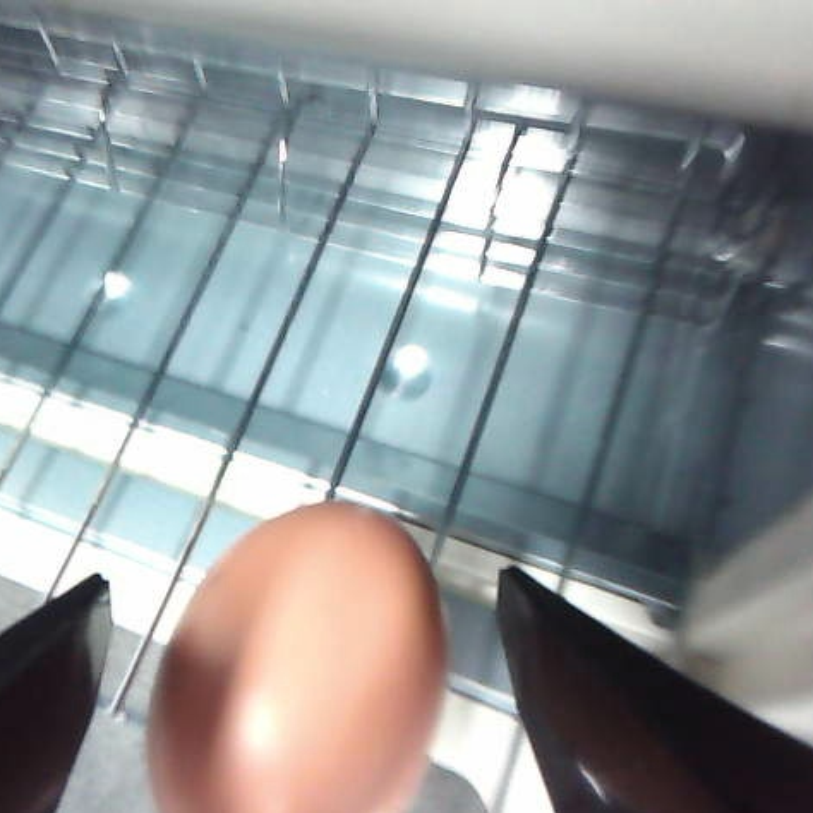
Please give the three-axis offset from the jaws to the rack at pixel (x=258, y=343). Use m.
Left by 0.01 m, up by 0.01 m, forward by 0.12 m
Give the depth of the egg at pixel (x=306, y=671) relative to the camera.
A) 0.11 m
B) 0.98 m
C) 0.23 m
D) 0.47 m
A) 0.11 m
